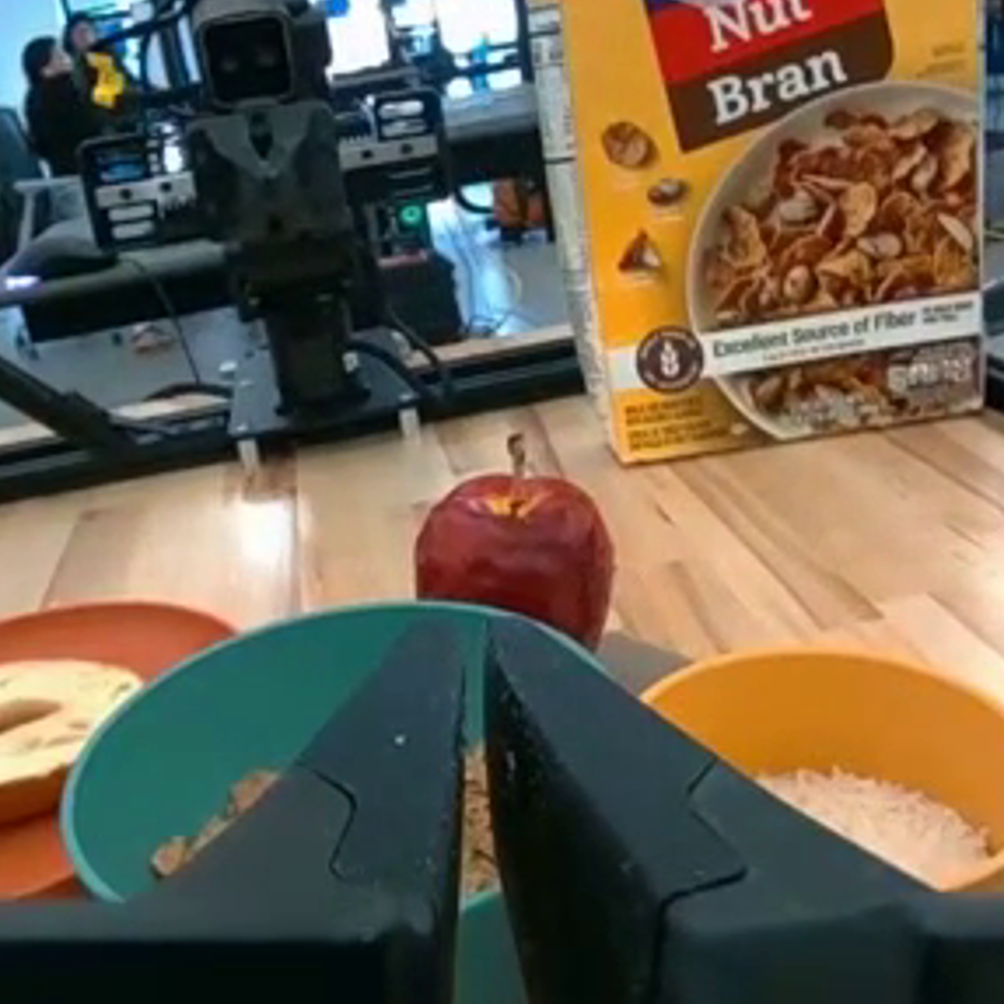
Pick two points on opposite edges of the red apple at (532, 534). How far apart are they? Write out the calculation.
Actual size ~ 6.7 cm
Opposite edges: (434, 506), (615, 559)
Size in pixels = sqrt((615 - 434)**2 + (559 - 506)**2) = 189 px
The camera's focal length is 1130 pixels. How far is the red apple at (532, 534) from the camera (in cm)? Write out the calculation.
Depth = focal length * actual size / size in pixels = 1130 * 6.7 / 189 = 40.1 cm
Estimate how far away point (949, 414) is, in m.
0.612
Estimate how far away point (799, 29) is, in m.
0.552
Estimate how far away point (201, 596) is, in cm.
57.0
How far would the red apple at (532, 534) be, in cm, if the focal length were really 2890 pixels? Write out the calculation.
Depth = focal length * actual size / size in pixels = 2890 * 6.7 / 189 = 102.4 cm
